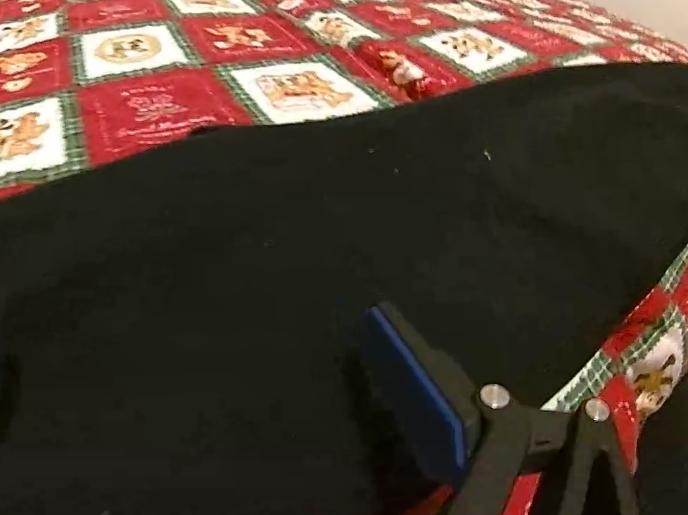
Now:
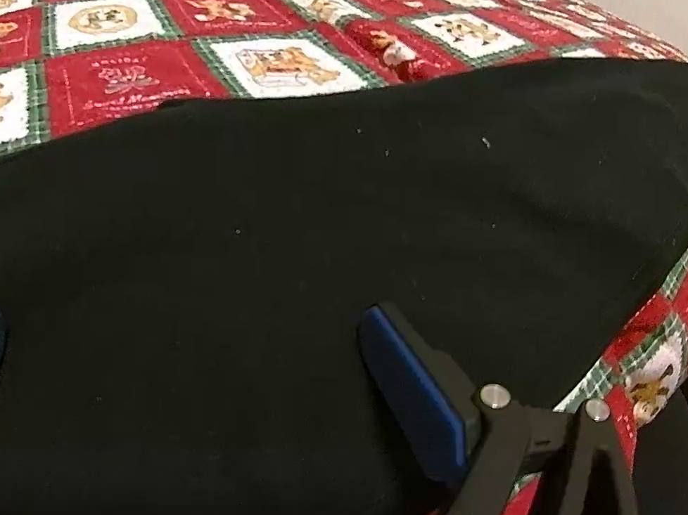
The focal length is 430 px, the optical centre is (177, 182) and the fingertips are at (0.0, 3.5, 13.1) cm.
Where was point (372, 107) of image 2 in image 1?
[382, 125]
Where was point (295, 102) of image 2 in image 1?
[312, 126]
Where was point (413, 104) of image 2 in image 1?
[420, 120]
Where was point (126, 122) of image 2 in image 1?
[158, 149]
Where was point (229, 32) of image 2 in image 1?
[248, 59]
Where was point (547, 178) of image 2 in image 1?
[547, 187]
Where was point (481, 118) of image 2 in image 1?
[484, 131]
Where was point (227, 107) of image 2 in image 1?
[250, 132]
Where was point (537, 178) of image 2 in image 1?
[538, 188]
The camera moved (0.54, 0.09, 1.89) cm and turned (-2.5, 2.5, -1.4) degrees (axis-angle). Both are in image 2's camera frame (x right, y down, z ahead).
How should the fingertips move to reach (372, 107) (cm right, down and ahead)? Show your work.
Same point in image 1: (382, 125)
Lens distortion: too large to triangulate
Depth by eye ≈ 17.6 cm
Right of the camera ≈ 8.7 cm
Down from the camera ≈ -3.4 cm
Offset = (right, down, depth) − fingertips = (8.7, -3.4, 17.6) − (0.0, 3.5, 13.1) = (8.7, -6.9, 4.5) cm
Is that point where the fingertips would close? no
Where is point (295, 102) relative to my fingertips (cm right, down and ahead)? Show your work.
Same point in image 1: (312, 126)
Lens distortion: small
Without the rotation = (312, 126) rotated by (2.5, -2.5, 1.4) degrees = (294, 111)
Disparity in y = 111 − 102 = 9 px, too small to triangulate
Depth by eye ≈ 17.8 cm
Right of the camera = (x − centre x) × depth ÷ focal length = (295 − 177) × 17.8 ÷ 430 = 4.9 cm
Down from the camera = (y − centre y) × depth ÷ focal length = (102 − 182) × 17.8 ÷ 430 = -3.3 cm
Offset = (right, down, depth) − fingertips = (4.9, -3.3, 17.8) − (0.0, 3.5, 13.1) = (4.9, -6.8, 4.7) cm
Is that point where the fingertips would close? no
